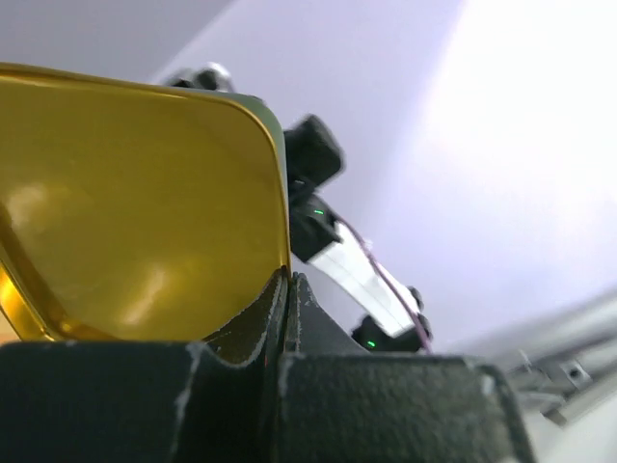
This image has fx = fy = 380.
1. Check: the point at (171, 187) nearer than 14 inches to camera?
Yes.
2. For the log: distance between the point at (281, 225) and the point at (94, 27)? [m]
0.724 metres.
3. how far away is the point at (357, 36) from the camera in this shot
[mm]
782 millimetres.
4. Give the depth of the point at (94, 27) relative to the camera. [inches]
25.8 inches.
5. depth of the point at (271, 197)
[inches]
5.5 inches.
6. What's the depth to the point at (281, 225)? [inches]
5.7 inches.
